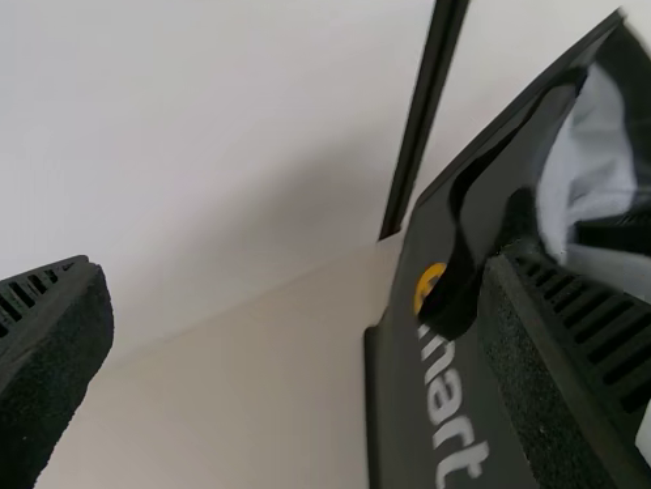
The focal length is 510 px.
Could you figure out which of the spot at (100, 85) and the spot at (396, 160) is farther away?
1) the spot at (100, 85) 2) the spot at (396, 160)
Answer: 2)
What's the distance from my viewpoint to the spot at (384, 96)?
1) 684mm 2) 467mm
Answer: 2)
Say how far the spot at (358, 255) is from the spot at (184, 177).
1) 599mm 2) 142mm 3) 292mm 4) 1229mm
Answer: 3)
